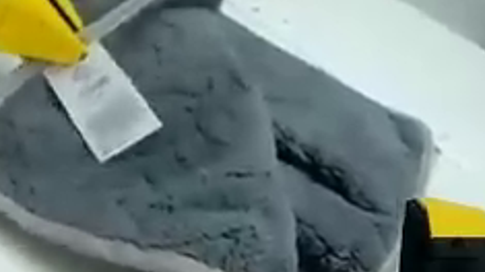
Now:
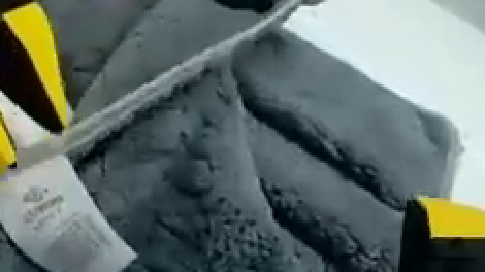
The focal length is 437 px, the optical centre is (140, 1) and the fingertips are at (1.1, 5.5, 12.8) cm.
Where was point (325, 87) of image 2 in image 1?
[292, 91]
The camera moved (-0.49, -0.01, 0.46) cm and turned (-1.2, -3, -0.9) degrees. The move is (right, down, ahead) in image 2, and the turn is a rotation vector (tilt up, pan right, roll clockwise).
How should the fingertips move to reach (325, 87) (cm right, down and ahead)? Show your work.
Same point in image 1: (292, 91)
Lens distortion: too large to triangulate
Depth ≈ 24.1 cm
Right of the camera ≈ 11.0 cm
Down from the camera ≈ 5.1 cm
From the fingertips = (right, down, depth) − fingertips = (11.0, 5.1, 24.1) − (1.1, 5.5, 12.8) = (9.9, -0.4, 11.3) cm
Would closing now pinch that exact spot? no
